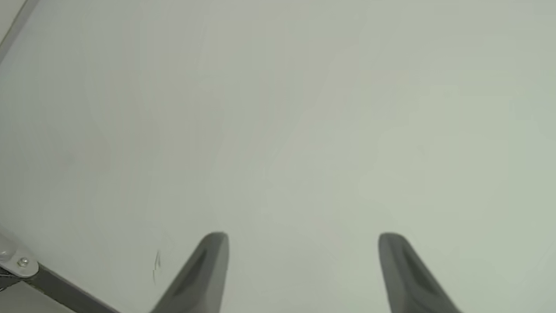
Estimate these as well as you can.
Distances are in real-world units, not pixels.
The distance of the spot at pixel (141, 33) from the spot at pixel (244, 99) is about 157 millimeters.
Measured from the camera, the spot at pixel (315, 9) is 514 millimeters away.
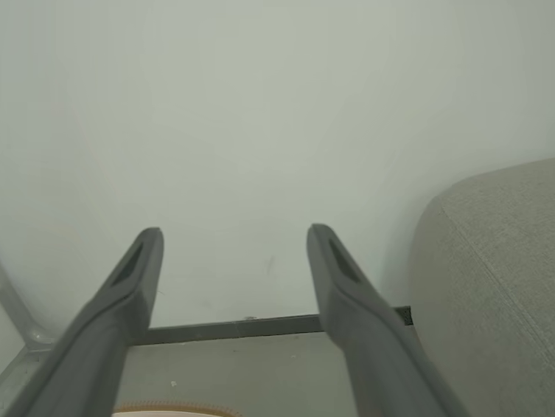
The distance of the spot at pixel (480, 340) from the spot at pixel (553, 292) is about 75 millimeters.
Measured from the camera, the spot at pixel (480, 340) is 356 millimeters away.
